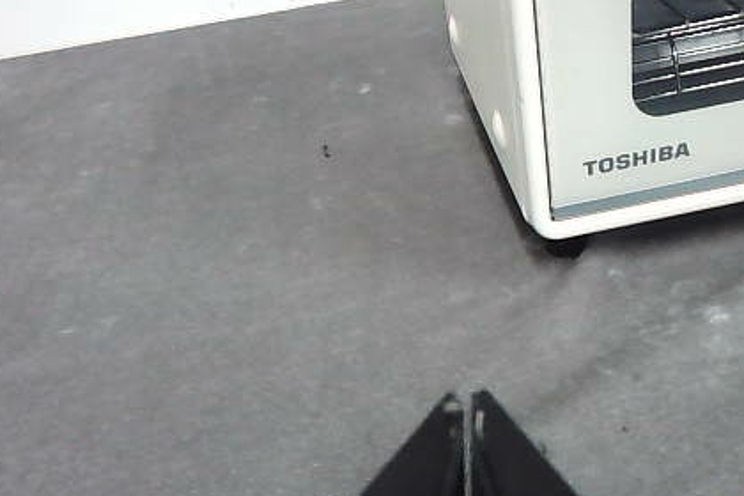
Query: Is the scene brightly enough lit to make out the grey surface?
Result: Yes, the light is bright enough to see the grey surface and its pale marks.
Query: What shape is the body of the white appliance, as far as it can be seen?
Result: Boxy, with rounded edges
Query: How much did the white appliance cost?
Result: The photo doesn't show the appliance's price, so I can't tell.
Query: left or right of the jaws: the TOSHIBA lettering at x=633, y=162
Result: right
